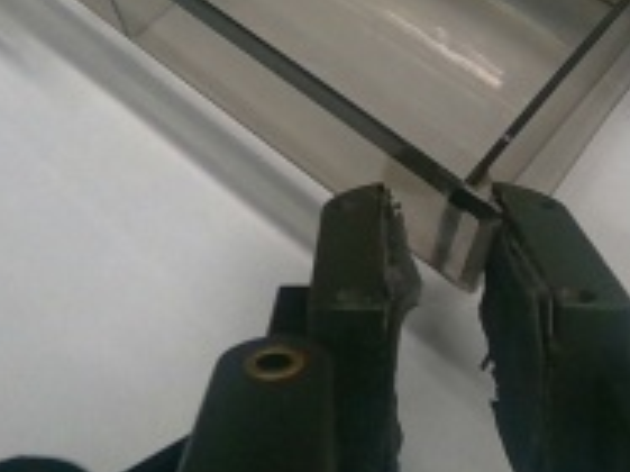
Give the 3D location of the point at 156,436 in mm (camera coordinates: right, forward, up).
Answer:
(-25, 122, -32)

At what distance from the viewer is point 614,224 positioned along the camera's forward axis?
0.127 metres

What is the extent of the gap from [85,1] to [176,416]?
8.6 centimetres

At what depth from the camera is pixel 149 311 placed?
0.426 ft

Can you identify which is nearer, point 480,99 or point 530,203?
point 530,203

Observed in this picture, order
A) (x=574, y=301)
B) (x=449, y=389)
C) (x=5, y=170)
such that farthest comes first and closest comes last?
(x=5, y=170), (x=449, y=389), (x=574, y=301)

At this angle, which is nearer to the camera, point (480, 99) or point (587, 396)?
point (587, 396)

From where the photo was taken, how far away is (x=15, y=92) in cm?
14.8

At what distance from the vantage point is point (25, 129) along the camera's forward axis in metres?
0.145

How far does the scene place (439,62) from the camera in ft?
0.467

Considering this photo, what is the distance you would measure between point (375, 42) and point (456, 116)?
0.076 ft

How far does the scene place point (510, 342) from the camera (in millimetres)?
83

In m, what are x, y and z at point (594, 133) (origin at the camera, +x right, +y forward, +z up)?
(0.053, 0.133, 0.019)

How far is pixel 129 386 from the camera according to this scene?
0.412 ft

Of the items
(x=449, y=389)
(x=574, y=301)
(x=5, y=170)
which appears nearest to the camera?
(x=574, y=301)

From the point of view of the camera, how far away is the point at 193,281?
131 millimetres

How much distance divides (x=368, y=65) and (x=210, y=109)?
0.032 metres

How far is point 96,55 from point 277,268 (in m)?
0.059

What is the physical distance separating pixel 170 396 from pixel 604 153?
8.8cm

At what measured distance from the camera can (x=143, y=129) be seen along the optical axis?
0.468 ft

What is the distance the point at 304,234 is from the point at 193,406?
3.5 cm

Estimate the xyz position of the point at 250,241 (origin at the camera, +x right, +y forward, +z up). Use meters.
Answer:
(-0.011, 0.132, -0.001)

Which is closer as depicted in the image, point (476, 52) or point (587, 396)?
point (587, 396)
